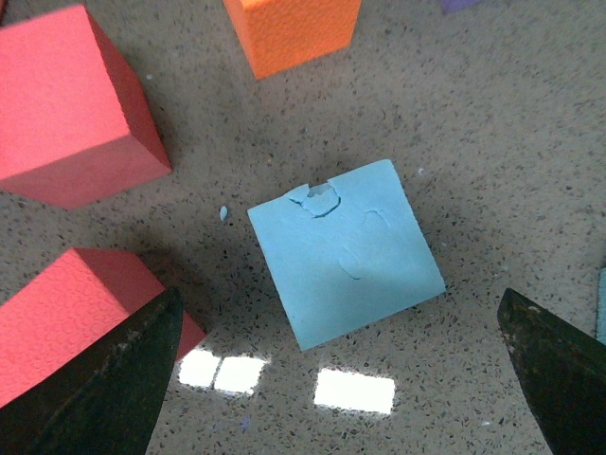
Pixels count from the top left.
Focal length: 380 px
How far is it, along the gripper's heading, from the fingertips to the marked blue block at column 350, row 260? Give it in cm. The marked blue block at column 350, row 260 is 4.2 cm ahead.
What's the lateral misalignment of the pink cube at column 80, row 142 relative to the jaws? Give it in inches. 3.6 in left, more or less.
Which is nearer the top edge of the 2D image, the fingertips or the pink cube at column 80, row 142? The pink cube at column 80, row 142 is closer to the top edge than the fingertips.
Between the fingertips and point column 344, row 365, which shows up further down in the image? Point column 344, row 365 is further down in the image.
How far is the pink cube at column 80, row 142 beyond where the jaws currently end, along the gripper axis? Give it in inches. That'd be 2.5 in.
